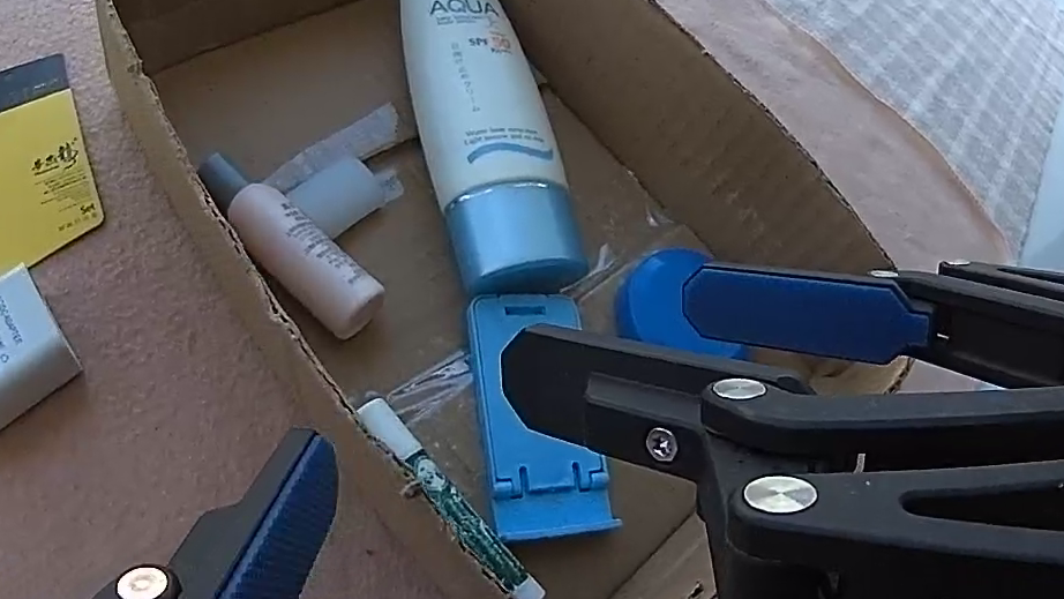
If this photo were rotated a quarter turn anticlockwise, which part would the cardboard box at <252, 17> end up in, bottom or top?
bottom
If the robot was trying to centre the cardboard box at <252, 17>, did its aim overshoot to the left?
no
